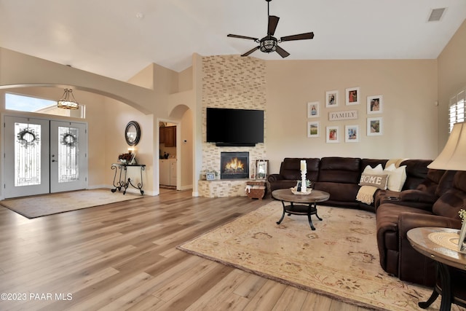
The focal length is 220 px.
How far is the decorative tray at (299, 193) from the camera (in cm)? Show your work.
Endpoints: (290, 189), (312, 190)
Physical size ~ 36.0 cm
Size in the image = sqrt((312 - 290)**2 + (190 - 189)**2) = 22 px
Depth = focal length * physical size / size in the image = 220 * 36.0 / 22 = 360.0 cm
